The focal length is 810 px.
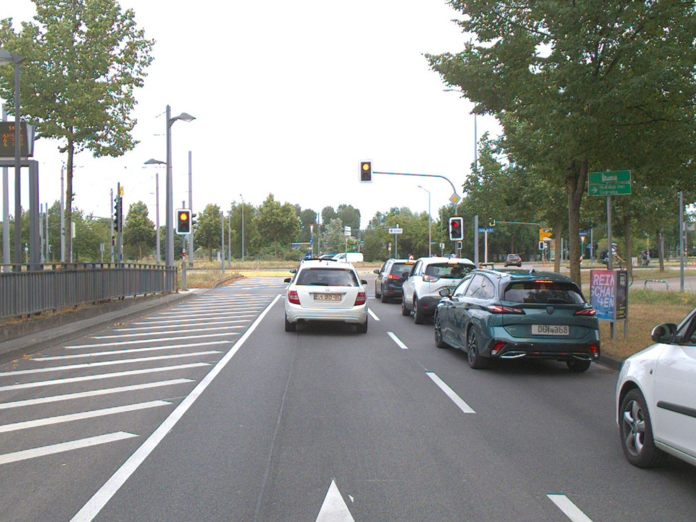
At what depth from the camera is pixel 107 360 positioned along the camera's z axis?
1198 cm

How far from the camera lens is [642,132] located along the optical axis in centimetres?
1739

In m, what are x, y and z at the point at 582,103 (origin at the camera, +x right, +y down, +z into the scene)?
(5.11, -3.27, 17.66)

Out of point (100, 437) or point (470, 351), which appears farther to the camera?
point (470, 351)

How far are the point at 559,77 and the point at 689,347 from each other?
1173 cm

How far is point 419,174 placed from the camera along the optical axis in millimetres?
36318

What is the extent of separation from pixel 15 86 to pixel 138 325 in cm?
537

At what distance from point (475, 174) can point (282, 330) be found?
1349 cm

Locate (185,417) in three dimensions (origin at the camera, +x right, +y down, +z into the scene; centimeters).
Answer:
(-157, 145, 779)

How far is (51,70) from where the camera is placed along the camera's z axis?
16965 mm

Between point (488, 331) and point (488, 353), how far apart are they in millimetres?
308

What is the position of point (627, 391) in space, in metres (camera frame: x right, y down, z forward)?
(2.25, 1.01, 6.52)

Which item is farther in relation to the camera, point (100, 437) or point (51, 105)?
point (51, 105)

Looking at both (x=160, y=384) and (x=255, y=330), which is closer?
(x=160, y=384)

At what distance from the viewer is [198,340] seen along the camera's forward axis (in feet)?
48.7

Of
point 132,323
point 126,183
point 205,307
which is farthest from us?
point 126,183

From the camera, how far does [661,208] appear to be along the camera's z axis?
49050 millimetres

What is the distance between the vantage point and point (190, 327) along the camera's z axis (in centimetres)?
1749

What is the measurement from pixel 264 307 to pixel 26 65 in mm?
10200

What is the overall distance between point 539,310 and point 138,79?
36.0 feet

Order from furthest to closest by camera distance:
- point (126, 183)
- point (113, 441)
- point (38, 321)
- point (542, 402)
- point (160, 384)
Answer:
point (126, 183) > point (38, 321) > point (160, 384) > point (542, 402) > point (113, 441)

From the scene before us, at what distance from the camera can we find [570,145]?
53.9 ft

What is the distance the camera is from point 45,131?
16791 mm
